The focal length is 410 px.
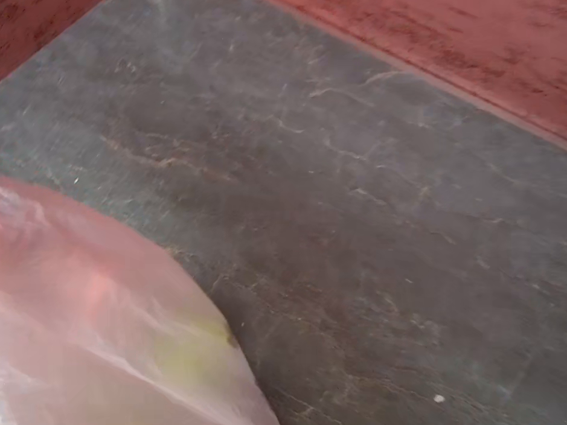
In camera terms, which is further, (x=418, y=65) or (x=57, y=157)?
(x=418, y=65)

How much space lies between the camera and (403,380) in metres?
0.382

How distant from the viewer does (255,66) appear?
1.824 feet

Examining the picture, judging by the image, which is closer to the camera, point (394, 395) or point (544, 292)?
point (394, 395)

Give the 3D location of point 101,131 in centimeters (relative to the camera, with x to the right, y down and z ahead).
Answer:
(-23.8, -10.1, 49.6)

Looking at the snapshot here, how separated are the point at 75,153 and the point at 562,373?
1.738 feet

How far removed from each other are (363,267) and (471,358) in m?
0.111

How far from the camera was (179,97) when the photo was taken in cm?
52.6

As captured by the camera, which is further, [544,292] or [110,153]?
[110,153]

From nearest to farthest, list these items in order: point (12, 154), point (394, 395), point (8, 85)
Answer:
point (394, 395)
point (12, 154)
point (8, 85)

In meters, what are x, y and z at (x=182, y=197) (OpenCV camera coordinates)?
(-0.118, -0.017, 0.457)

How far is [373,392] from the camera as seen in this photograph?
0.374 m

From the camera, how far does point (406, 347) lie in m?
0.395

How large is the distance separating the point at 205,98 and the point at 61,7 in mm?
345

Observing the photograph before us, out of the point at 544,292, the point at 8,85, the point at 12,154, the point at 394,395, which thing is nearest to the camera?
the point at 394,395

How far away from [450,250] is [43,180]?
1.507 feet

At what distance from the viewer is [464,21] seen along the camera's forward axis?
507 millimetres

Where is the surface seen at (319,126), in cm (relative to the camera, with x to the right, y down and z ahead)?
(3.5, -9.4, 51.0)

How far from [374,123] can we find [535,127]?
0.517ft

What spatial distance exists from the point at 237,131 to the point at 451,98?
0.243 meters

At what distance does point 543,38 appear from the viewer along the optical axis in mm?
475

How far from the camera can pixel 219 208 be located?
45.1 cm

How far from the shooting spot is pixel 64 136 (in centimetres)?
49.0
